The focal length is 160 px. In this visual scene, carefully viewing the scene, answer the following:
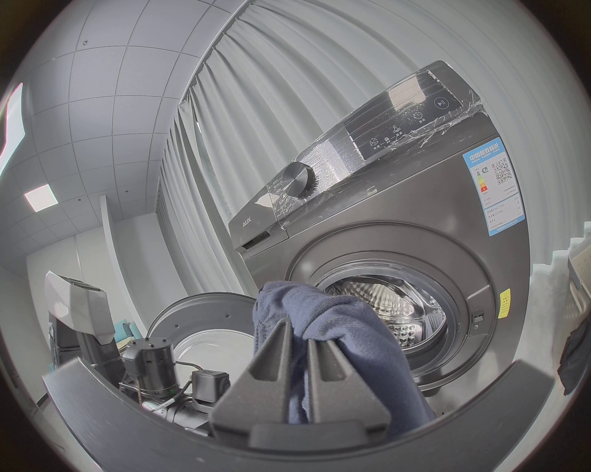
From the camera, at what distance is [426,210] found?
0.561 feet

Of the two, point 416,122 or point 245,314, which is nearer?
point 416,122

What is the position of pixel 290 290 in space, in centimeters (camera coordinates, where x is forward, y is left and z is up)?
(11.3, 0.4, -4.0)

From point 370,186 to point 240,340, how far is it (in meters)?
0.410

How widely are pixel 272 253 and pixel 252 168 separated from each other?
88.5cm

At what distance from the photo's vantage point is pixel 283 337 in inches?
2.86

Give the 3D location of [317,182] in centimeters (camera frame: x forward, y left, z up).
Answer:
(24.3, -3.4, 8.3)

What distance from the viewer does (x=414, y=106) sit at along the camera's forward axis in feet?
0.443

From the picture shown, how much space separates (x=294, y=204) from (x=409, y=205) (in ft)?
0.594

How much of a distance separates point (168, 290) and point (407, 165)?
4.476 meters

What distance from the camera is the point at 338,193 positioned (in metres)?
0.233

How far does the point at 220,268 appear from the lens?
1473mm

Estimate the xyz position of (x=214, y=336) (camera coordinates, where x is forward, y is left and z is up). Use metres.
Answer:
(0.309, 0.189, -0.235)

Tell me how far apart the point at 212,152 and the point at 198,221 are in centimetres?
69.9

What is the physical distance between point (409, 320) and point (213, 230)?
1500 mm

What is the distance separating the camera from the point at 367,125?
18.1cm

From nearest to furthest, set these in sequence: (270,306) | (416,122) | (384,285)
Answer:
(270,306) → (416,122) → (384,285)

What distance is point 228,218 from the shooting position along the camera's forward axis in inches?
50.86

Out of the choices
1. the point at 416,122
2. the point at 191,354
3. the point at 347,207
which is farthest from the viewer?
the point at 191,354

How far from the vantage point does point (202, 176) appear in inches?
53.59

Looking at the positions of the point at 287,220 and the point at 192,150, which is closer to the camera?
the point at 287,220

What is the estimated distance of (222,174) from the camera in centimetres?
122.2

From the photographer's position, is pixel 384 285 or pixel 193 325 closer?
pixel 193 325
